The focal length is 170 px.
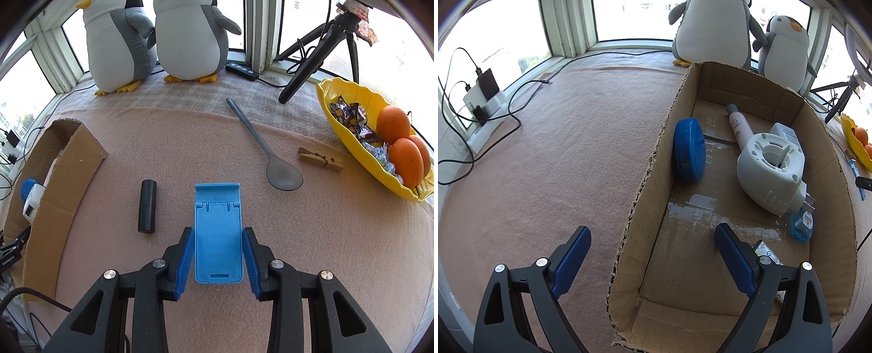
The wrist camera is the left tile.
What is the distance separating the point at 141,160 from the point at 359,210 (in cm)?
27.0

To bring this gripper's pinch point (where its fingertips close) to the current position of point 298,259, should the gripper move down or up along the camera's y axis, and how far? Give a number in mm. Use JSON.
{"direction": "down", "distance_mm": 29}

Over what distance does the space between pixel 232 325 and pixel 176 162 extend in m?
0.18

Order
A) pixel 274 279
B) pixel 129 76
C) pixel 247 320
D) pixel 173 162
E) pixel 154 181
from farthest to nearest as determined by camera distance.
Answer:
pixel 129 76 → pixel 173 162 → pixel 154 181 → pixel 247 320 → pixel 274 279

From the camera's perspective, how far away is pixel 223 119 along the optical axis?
206 millimetres

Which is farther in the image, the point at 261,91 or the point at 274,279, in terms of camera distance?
the point at 261,91

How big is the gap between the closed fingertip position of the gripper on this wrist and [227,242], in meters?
0.01

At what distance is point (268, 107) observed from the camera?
0.22m

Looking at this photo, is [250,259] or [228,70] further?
[228,70]

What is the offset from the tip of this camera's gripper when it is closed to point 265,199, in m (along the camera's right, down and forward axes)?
(0.046, -0.026, 0.029)

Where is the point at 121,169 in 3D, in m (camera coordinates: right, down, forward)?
(-0.121, -0.024, 0.187)

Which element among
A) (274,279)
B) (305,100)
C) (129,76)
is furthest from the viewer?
(129,76)

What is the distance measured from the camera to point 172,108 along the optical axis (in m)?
0.23

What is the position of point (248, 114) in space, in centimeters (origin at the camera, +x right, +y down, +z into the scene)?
(4.3, -10.1, 21.2)

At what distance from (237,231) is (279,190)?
69mm

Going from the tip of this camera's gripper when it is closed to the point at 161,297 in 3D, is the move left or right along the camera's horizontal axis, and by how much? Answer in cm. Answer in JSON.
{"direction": "left", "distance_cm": 2.7}

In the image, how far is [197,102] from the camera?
0.23 meters

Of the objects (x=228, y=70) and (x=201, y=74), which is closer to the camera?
(x=201, y=74)

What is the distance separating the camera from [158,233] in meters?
0.15

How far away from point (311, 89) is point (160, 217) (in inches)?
12.98

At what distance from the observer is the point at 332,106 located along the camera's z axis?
0.16 m

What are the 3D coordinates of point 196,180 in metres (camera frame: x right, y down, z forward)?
(-0.021, -0.008, 0.172)

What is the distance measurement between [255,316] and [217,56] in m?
0.34

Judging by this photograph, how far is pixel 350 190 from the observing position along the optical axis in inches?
6.04

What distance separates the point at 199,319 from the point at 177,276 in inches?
3.41

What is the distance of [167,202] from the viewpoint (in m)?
0.16

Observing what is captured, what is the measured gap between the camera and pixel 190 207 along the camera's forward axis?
0.16 metres
